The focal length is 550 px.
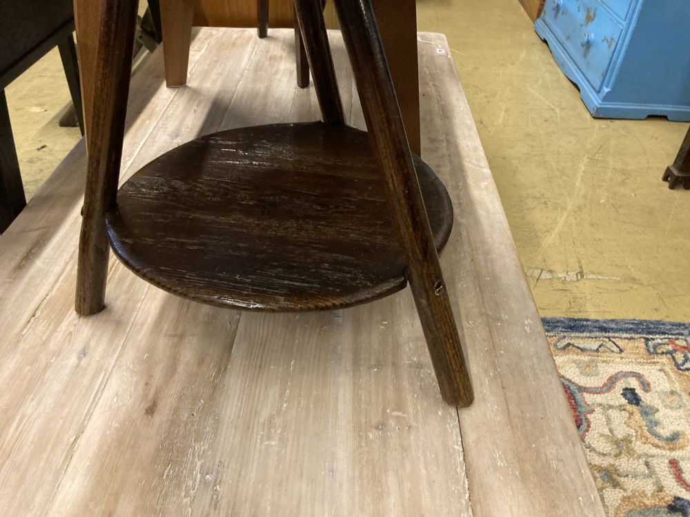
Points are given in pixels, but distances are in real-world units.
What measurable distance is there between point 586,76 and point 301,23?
1.41m

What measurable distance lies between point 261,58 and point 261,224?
2.63 ft

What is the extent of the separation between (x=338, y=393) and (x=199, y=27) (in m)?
1.17

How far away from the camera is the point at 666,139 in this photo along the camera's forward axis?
1670 mm

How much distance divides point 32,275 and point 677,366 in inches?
42.1

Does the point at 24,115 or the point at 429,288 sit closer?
the point at 429,288

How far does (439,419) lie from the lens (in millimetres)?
569

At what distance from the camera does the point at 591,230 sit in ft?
4.33

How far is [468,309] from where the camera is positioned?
70cm

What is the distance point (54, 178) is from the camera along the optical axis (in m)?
0.89

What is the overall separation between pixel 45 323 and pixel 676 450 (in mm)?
925

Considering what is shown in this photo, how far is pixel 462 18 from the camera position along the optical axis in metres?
2.47

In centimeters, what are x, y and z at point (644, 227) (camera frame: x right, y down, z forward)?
(73, -8, 134)

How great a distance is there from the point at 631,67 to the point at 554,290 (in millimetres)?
929

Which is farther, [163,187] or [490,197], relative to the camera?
[490,197]

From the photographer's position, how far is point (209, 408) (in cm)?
57

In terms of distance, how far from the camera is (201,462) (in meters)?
0.52

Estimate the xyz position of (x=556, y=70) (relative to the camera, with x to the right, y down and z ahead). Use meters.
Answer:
(0.79, -0.71, 2.06)

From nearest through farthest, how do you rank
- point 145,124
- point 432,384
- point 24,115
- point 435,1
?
1. point 432,384
2. point 145,124
3. point 24,115
4. point 435,1

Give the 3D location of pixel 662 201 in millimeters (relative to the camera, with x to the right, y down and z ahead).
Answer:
(821, -147, 1420)

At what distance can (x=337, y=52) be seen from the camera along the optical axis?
135 centimetres

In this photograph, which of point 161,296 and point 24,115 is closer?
point 161,296

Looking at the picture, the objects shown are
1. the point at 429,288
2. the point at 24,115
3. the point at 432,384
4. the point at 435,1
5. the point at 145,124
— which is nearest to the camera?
the point at 429,288
